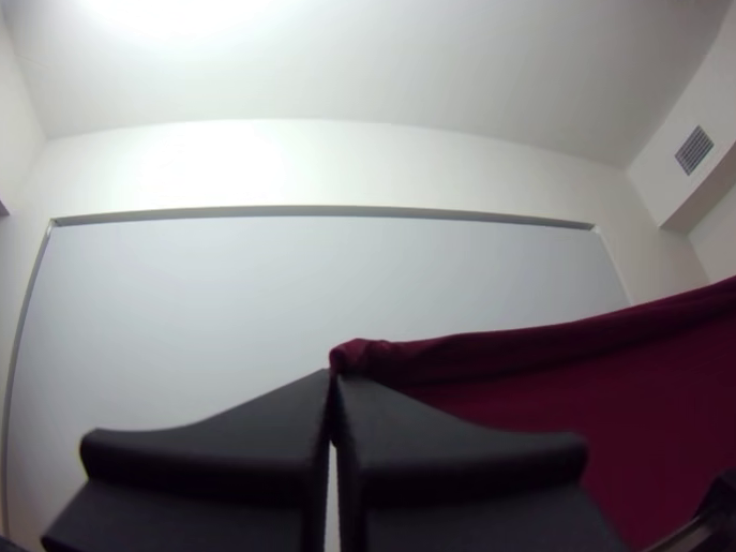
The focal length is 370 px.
[request] Depth estimate for pixel (220, 185), please. In meters, please.
[reply] 0.97
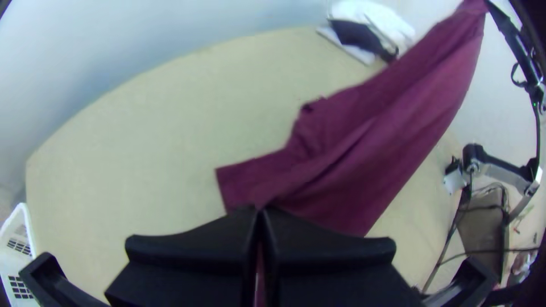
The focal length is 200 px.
[request] Depth estimate for pixel (199, 39), please. In meters, please.
[reply] 0.52
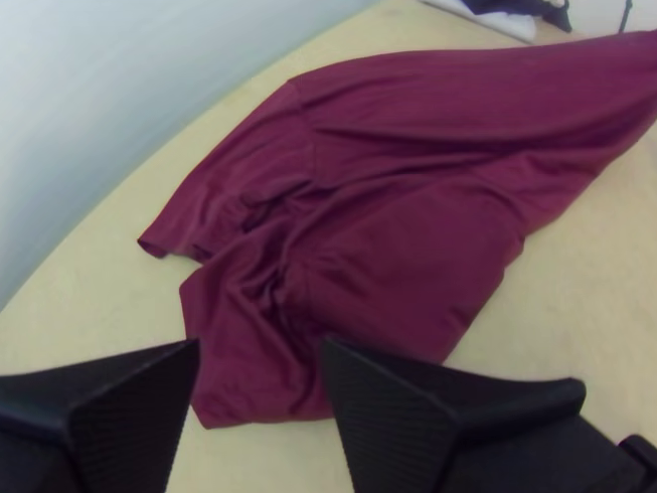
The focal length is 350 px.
[request] Depth estimate for pixel (224, 397), please. In meters, please.
[reply] 0.25
